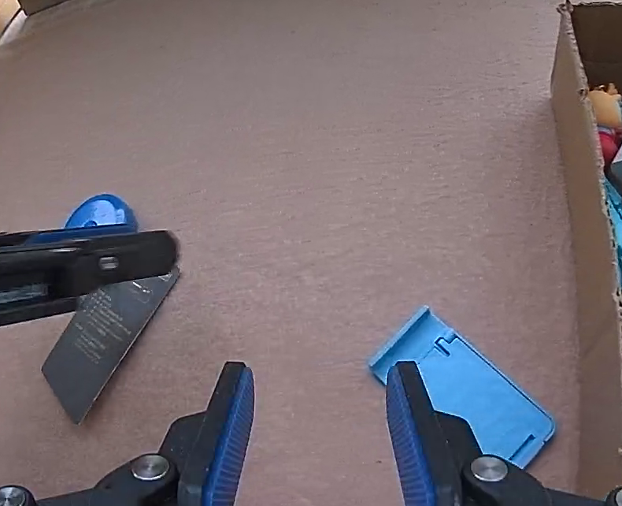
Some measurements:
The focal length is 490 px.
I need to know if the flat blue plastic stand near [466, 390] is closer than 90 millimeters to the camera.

No

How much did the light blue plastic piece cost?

Can't tell from the photo

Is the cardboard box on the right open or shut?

Open

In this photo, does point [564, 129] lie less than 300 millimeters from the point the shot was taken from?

Yes

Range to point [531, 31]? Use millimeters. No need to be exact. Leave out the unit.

262

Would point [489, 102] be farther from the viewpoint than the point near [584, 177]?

Yes

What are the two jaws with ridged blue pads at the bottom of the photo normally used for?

Gripping and picking up objects

